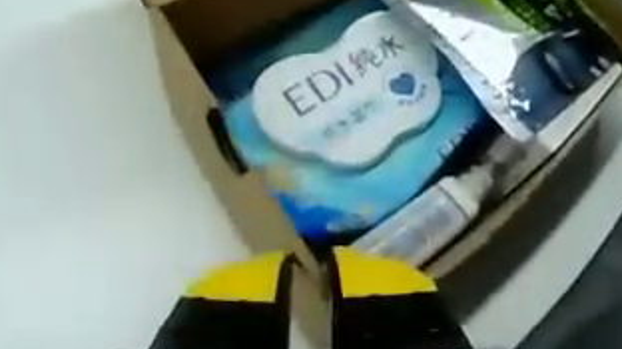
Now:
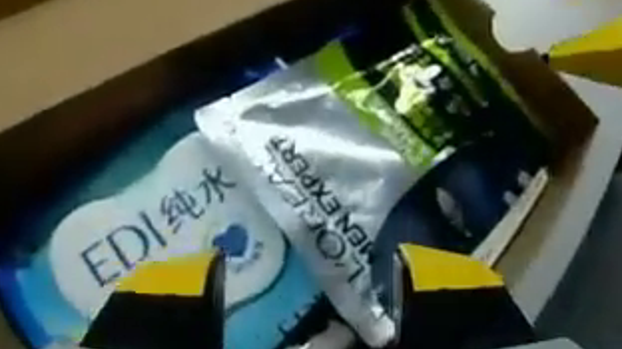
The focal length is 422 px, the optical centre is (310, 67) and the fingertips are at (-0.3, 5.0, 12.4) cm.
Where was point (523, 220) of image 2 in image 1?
[608, 89]
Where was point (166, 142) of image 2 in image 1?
[348, 18]
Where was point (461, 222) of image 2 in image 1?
[564, 77]
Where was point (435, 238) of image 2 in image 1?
[548, 84]
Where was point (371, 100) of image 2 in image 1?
[494, 0]
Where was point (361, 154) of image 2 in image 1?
[492, 28]
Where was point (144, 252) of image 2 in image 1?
[336, 89]
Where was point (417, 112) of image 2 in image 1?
[525, 10]
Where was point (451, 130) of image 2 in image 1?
[549, 24]
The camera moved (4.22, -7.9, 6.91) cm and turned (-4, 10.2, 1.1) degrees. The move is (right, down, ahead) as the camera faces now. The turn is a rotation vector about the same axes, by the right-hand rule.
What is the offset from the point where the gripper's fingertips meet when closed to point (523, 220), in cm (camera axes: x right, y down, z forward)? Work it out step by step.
In image 1: (608, 89)
Lens distortion: too large to triangulate
Depth by eye ≈ 17.6 cm
Right of the camera ≈ 10.3 cm
Down from the camera ≈ 7.4 cm
Offset = (right, down, depth) − fingertips = (10.3, 7.4, 17.6) − (-0.3, 5.0, 12.4) = (10.6, 2.4, 5.2) cm
Between the fingers? no
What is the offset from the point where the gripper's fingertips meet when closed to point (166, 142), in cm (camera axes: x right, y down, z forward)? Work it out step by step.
In image 1: (348, 18)
Lens distortion: small
Corrected for the turn = (348, 18) rotated by (4, -10.2, -1.1) degrees = (271, -12)
Shift in y = -12 − 142 = -154 px
Pixels from centre = -12 − 67 = -79 px
Depth = (focal length × move down − pixels from centre × move ahead) / shift = (422 × (-7.9) − (-79) × 6.91) / (-154) = (-3333.8 − (-545.89)) / (-154) = -2787.91 / (-154) = 18.1 cm
Right of the camera ≈ -6.5 cm
Down from the camera ≈ 3.4 cm
Offset = (right, down, depth) − fingertips = (-6.5, 3.4, 18.1) − (-0.3, 5.0, 12.4) = (-6.2, -1.6, 5.7) cm
Between the fingers? no
